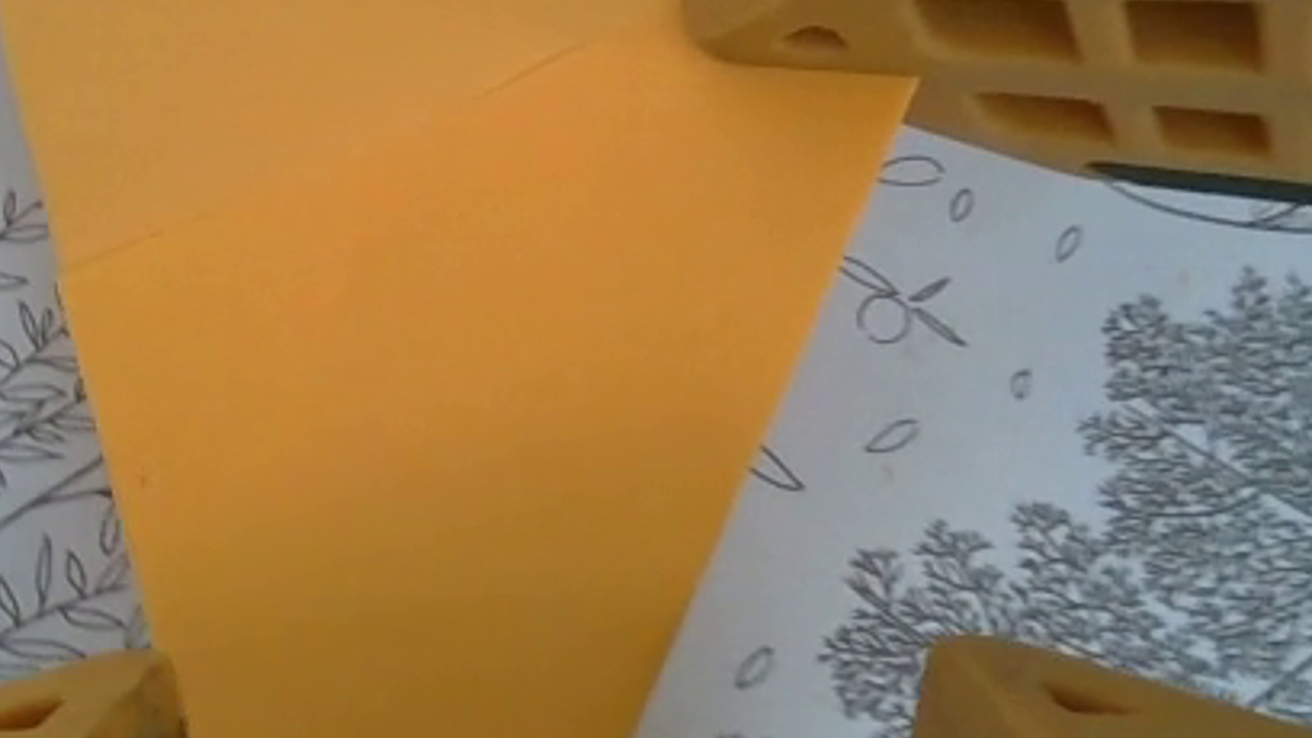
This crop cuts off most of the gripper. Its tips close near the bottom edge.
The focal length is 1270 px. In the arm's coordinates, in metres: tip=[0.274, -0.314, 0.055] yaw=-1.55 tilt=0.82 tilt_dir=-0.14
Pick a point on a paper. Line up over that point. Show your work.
Paper: pixel (444, 527)
Spot straight below the gripper: (527, 709)
Gap right in the picture ~ -0.008 m
Gap up in the picture ~ 0.015 m
Picture right, in the arm's axes = (cos(yaw), sin(yaw)) = (cos(-1.55), sin(-1.55)) = (0.021, -1.000)
Picture up, in the arm's axes = (-sin(yaw), cos(yaw)) = (1.000, 0.021)
Move = gap right * picture right + gap up * picture up = -0.008 * (0.021, -1.000) + 0.015 * (1.000, 0.021) = (0.015, 0.008) m
New position = tip + move = (0.274, -0.314) + (0.015, 0.008) = (0.289, -0.306) m
Length of the move = sqrt(0.015**2 + 0.008**2) = 0.017 m
Lined up already (within 0.02 m)? 0.017 < 0.02, so yes
